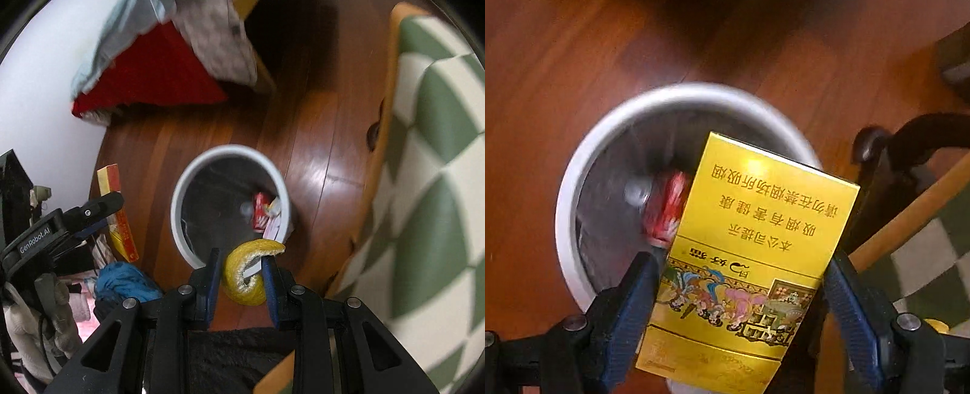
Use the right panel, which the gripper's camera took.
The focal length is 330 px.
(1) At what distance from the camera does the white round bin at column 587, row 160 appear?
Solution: Looking through the camera, the white round bin at column 587, row 160 is about 23.7 centimeters away.
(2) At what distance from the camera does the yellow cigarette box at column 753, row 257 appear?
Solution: Looking through the camera, the yellow cigarette box at column 753, row 257 is about 10.2 centimeters away.
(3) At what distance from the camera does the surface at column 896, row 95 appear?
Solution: Looking through the camera, the surface at column 896, row 95 is about 66.2 centimeters away.
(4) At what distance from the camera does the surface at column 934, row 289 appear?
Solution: Looking through the camera, the surface at column 934, row 289 is about 29.3 centimeters away.
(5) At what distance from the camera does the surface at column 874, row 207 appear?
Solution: Looking through the camera, the surface at column 874, row 207 is about 54.9 centimeters away.
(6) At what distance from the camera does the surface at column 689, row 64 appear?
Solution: Looking through the camera, the surface at column 689, row 64 is about 53.0 centimeters away.
